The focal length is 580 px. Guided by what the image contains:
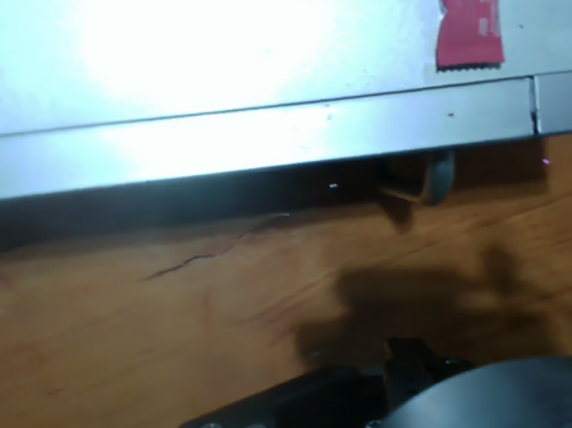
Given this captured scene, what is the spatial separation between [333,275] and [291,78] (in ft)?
0.974

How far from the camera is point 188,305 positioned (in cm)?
49.9

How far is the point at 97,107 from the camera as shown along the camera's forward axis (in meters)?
0.224

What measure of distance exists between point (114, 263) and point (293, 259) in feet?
0.497

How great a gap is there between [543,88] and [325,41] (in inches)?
3.50

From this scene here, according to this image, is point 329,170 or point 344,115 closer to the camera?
point 344,115

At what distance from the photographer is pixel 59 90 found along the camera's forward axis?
0.732ft

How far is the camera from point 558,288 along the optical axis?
504 millimetres

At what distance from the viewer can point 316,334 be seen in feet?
1.649

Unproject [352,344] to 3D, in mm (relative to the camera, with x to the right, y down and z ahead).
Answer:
(58, 114, 504)

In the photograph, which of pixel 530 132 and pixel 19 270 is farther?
pixel 19 270

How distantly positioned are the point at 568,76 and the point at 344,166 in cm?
27.4

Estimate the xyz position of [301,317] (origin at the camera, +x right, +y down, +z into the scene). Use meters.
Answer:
(0.013, 0.090, 0.501)

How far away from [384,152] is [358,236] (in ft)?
0.892

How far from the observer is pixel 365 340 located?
50.4 cm

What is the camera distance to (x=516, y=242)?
0.501 metres

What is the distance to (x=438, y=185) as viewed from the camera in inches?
11.15

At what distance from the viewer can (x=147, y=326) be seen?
1.637 feet

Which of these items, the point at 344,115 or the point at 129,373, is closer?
the point at 344,115

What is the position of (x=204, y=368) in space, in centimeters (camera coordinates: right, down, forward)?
(-7.1, 13.4, 50.2)

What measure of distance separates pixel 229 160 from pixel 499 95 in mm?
111
